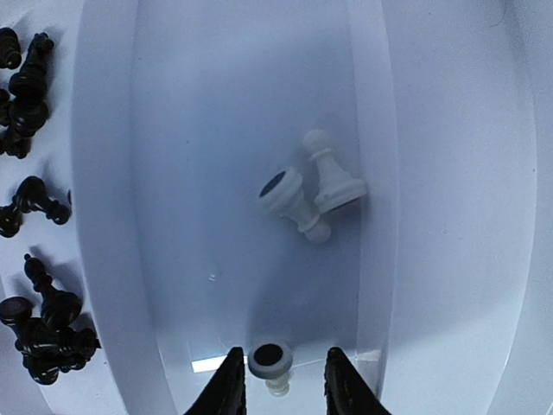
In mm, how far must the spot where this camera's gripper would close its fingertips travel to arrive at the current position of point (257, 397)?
29

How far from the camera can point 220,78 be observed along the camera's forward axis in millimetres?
90

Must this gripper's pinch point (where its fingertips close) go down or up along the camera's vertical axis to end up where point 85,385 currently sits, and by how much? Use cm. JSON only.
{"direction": "down", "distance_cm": 3.8}

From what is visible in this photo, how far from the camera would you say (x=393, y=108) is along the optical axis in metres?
0.089

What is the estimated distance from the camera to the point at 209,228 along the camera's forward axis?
0.096 meters

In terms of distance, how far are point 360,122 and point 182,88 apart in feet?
0.198

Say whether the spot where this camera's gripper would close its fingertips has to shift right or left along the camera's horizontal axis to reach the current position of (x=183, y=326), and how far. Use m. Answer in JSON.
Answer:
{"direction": "left", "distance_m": 0.039}

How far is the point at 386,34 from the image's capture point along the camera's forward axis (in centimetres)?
8.5

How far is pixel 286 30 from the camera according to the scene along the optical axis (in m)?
0.087

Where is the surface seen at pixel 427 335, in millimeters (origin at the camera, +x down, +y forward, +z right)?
(51, 97, 57)

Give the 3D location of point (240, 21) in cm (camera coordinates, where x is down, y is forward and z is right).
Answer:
(-6.4, 8.7, -1.4)

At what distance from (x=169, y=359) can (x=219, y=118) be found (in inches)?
3.76

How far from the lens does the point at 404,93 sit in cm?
8.8

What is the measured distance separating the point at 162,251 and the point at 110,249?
23 millimetres

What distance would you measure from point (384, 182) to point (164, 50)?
89 millimetres

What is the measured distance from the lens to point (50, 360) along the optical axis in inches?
3.78

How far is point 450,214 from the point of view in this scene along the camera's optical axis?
92 millimetres

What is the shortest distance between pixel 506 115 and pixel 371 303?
0.293 feet

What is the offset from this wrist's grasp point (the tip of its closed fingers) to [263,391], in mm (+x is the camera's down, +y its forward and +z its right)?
(21, 11, -9)

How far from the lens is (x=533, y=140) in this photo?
0.282 ft

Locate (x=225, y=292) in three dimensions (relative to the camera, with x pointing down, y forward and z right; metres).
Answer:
(0.030, 0.098, -0.020)

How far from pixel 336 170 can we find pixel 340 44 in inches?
1.73
